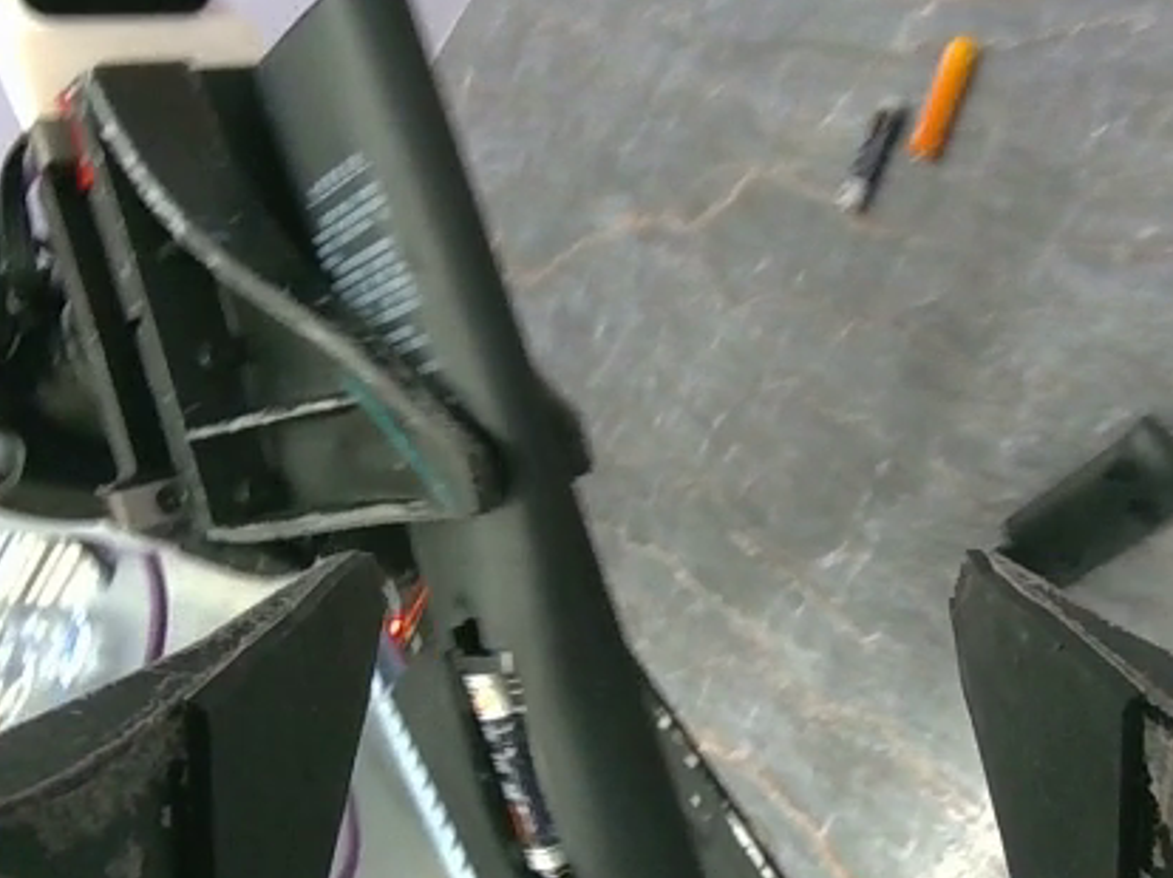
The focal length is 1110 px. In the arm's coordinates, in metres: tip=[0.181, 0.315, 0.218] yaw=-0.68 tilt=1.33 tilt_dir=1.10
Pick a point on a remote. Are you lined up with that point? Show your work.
Remote: pixel (485, 582)
Going straight down, the gripper lands at: (1162, 713)
Offset right in the image ≈ -0.057 m
Offset up in the image ≈ 0.012 m
Image right, in the arm's axes = (cos(yaw), sin(yaw)) = (cos(-0.68), sin(-0.68)) = (0.778, -0.629)
Image up, in the arm's axes = (-sin(yaw), cos(yaw)) = (0.629, 0.778)
Move = offset right * image right + offset up * image up = -0.057 * (0.778, -0.629) + 0.012 * (0.629, 0.778) = (-0.037, 0.045) m
Target = tip + move = (0.181, 0.315) + (-0.037, 0.045) = (0.144, 0.360) m
Length of the move = sqrt((-0.037)^2 + 0.045^2) = 0.058 m
Lined up (within 0.02 m)? 0.058 >= 0.02, so no
